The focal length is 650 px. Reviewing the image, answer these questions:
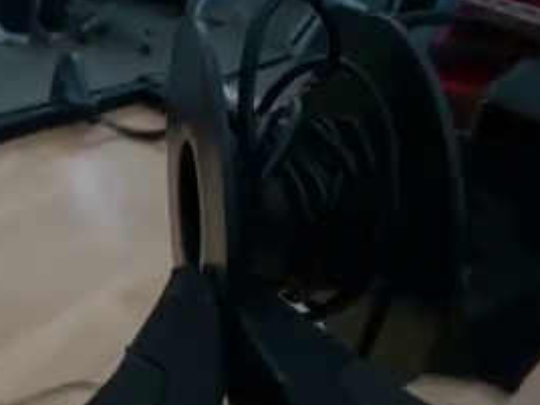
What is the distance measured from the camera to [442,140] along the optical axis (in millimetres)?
117

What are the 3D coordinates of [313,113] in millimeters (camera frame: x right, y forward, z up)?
(8, 134, 18)

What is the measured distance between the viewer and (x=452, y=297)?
0.12 m

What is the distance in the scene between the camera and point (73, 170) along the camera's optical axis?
51.2 centimetres

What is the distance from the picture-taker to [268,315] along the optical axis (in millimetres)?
88

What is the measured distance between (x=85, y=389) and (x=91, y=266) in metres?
0.11

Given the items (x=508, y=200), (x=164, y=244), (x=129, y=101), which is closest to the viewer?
(x=508, y=200)

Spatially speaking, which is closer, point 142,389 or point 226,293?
point 142,389

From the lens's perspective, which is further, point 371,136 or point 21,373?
point 21,373

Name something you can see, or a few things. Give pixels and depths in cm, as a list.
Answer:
- round black disc (315, 154): 12.9 cm

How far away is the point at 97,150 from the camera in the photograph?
0.56 metres

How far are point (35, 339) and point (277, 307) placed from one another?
274mm

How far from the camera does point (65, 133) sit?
0.57 m

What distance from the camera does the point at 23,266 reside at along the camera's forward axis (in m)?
0.38

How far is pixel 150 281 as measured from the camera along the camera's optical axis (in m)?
0.41

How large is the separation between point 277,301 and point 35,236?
0.35 m

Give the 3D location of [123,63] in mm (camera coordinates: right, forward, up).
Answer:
(-801, 3472, 758)

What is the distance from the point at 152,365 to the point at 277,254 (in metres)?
0.06
